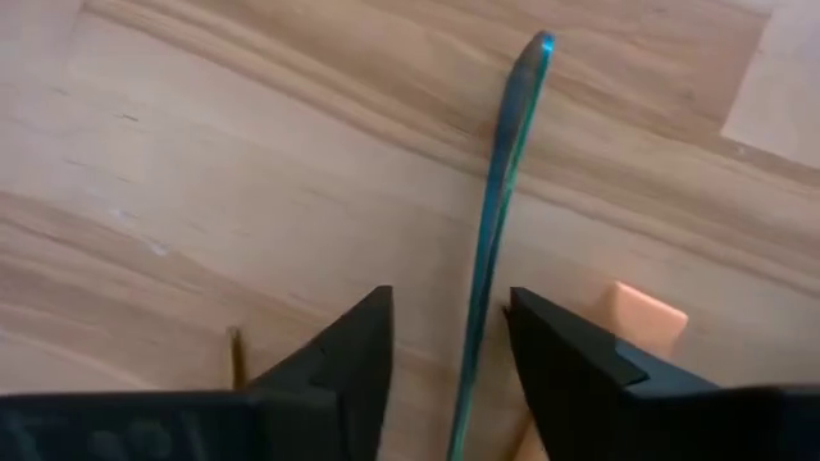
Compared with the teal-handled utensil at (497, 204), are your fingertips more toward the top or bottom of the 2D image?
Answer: bottom
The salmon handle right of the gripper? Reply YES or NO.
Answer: YES
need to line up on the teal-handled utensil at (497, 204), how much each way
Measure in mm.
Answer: right 10 millimeters, then up 24 millimeters
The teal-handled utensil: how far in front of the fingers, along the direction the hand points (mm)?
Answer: 8 millimeters
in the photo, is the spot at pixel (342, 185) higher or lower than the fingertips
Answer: higher
